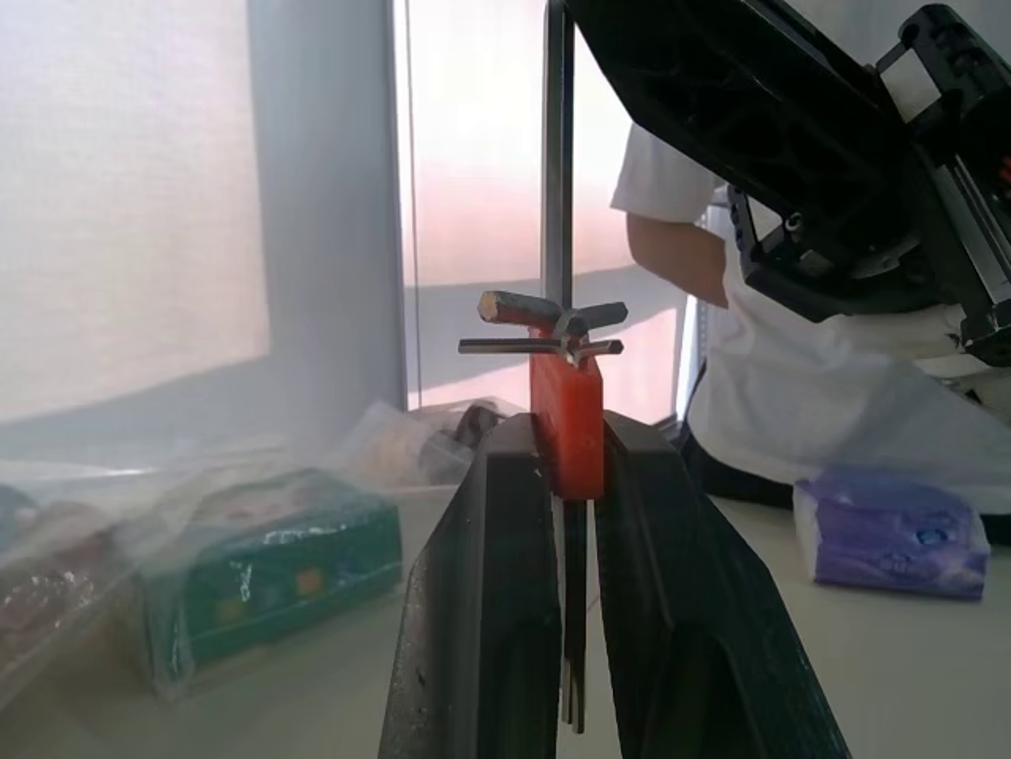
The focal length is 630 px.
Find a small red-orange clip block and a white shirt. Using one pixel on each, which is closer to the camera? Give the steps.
Small red-orange clip block: pixel (566, 394), depth ≈ 8.1 cm
White shirt: pixel (798, 396), depth ≈ 61.7 cm
Depths: 8.1 < 61.7
Closer to the camera: small red-orange clip block
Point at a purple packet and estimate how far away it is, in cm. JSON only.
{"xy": [875, 528], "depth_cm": 51.9}
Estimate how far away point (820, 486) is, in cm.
56.9
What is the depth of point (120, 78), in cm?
67.6
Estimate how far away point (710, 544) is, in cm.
6.7
